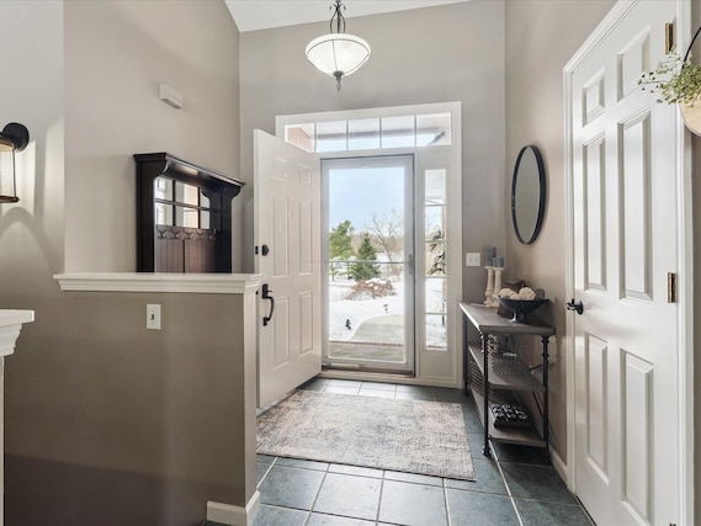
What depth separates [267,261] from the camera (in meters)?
2.85

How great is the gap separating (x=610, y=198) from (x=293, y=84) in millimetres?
2896

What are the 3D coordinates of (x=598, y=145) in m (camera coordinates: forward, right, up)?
(1.66, 1.08, 0.51)

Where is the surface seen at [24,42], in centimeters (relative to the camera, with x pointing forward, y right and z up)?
(184, -170, 115)

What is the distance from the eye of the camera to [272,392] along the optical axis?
2.85 m

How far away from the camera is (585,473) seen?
1774 mm

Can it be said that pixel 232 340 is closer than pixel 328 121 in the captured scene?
Yes

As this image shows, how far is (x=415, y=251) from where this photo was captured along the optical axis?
135 inches

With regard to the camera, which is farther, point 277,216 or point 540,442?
point 277,216

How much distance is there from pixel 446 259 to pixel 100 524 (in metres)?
2.92

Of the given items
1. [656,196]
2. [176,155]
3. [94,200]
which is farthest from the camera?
[176,155]

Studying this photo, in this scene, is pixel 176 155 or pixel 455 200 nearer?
pixel 176 155

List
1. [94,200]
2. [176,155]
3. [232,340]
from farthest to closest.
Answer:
[176,155] > [94,200] > [232,340]

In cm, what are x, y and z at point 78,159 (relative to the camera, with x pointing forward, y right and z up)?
(187, -143, 54)

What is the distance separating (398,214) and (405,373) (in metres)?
1.51

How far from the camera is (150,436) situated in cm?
168

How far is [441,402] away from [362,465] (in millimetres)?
1120

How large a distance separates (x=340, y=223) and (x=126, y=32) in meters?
2.19

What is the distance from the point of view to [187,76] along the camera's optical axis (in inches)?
110

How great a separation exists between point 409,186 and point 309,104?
1.22 metres

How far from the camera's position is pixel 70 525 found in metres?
1.81

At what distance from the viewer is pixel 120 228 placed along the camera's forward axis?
7.03ft

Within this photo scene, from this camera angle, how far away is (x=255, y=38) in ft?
11.6
